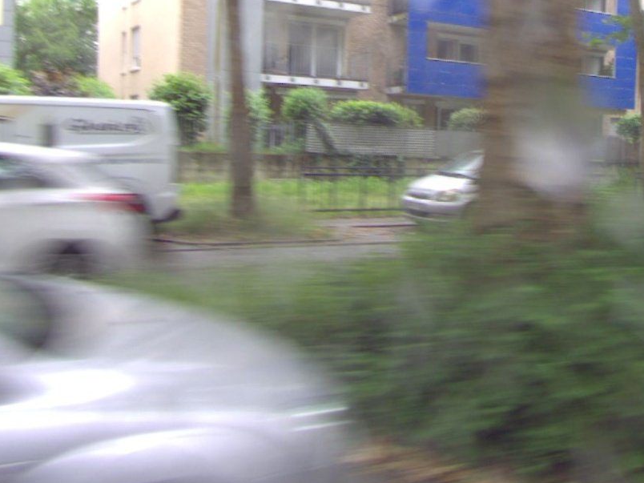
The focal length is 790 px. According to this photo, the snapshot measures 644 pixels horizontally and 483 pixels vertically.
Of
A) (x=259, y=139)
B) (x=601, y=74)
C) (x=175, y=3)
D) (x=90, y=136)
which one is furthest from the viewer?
(x=601, y=74)

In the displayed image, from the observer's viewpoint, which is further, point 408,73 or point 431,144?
point 408,73

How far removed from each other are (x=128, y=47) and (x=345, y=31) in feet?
31.4

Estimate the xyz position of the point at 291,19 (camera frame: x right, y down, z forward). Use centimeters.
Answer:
(-115, -805, 2924)

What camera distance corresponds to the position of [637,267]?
14.2 ft

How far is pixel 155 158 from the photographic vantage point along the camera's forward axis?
35.4ft

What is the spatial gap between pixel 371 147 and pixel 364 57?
6.46 metres

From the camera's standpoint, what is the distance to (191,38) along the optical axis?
27.5m

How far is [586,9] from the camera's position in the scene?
36779mm

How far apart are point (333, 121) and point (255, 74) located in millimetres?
3557

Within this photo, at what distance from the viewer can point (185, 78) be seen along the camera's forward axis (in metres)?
27.5

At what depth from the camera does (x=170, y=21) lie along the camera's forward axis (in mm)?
27970

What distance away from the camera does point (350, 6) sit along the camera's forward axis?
99.5 ft

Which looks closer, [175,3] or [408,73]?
[175,3]

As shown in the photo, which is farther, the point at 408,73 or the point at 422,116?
the point at 422,116

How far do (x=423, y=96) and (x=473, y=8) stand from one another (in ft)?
14.2

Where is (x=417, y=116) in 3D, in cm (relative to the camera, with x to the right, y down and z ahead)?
(400, -502, 3258)

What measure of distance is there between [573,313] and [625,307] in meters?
0.30

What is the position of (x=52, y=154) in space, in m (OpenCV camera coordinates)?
(-3.43, -1.08, 10.11)

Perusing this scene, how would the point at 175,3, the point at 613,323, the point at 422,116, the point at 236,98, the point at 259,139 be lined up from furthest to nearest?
the point at 422,116, the point at 175,3, the point at 259,139, the point at 236,98, the point at 613,323

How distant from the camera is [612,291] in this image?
435cm

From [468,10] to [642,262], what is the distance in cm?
2875

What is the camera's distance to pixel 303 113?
81.4 feet
